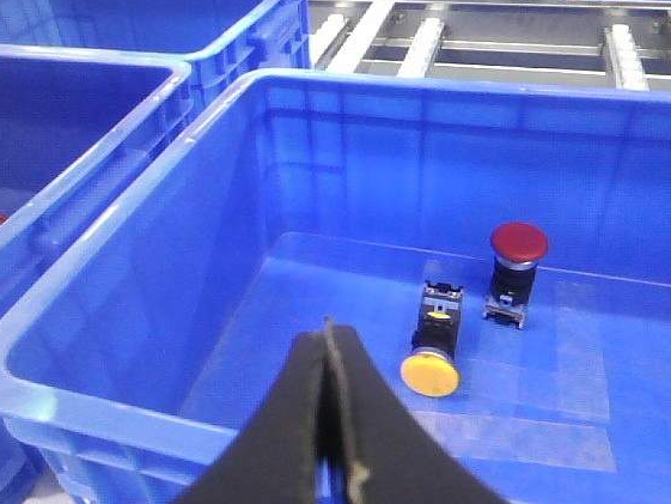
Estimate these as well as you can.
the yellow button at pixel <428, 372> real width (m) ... 0.038
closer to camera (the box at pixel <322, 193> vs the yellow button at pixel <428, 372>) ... yellow button
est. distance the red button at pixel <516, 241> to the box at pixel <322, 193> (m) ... 0.171
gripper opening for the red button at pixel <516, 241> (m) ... 0.038
